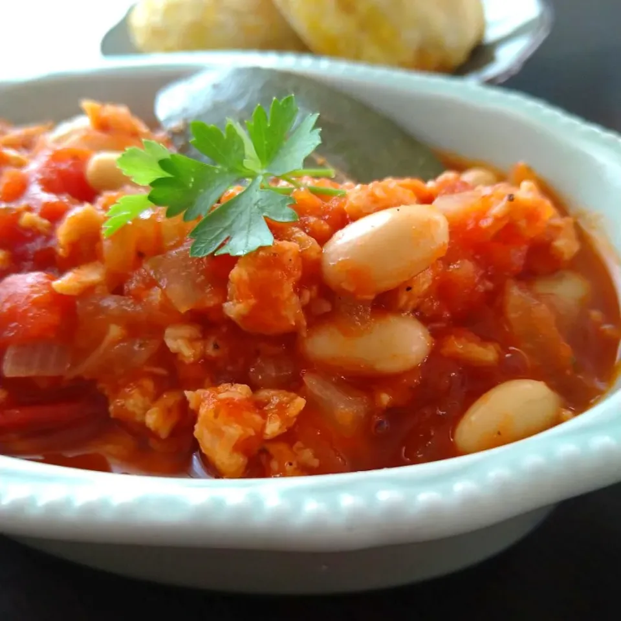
**Question:** How far does the white bean near column 369, row 345 extend at its longest?
**Answer:** 1.7 cm.

**Question:** Work out how long the chopped onion piece near column 117, row 354 is.
**Answer:** 1.3 cm.

**Question:** For my lab report, what is the width of the white bean near column 369, row 345?
**Answer:** 0.8 cm.

